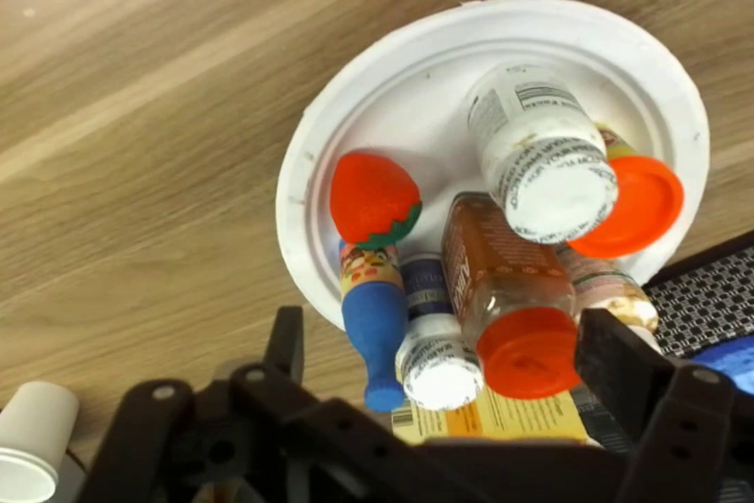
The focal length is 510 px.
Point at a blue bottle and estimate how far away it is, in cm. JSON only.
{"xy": [375, 304], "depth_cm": 23.8}
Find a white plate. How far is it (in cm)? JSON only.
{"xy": [387, 107], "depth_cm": 24.9}
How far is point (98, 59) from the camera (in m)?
0.237
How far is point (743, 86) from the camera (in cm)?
24.6
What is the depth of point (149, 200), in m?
0.283
